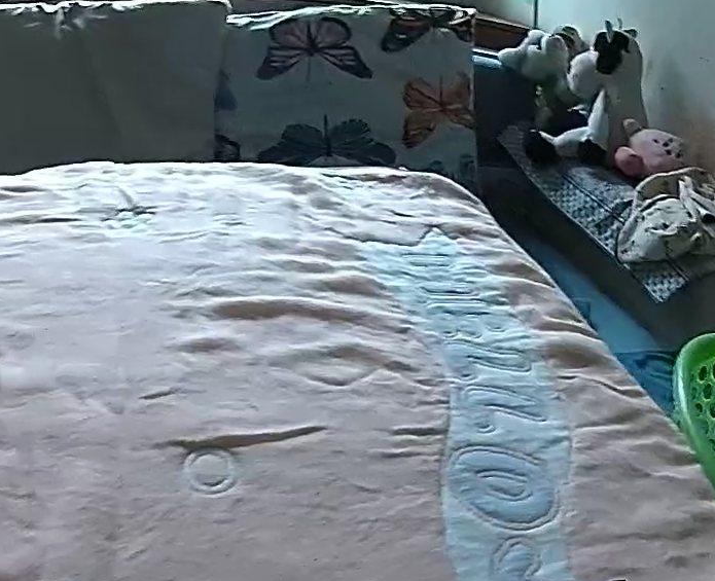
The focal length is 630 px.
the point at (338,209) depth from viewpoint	22 inches
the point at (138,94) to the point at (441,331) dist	36 inches
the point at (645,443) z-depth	13 inches
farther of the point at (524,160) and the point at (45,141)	The point at (524,160)
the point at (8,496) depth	9 inches
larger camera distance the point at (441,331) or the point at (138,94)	The point at (138,94)
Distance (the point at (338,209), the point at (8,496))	15 inches
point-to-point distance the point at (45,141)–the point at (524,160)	40 inches
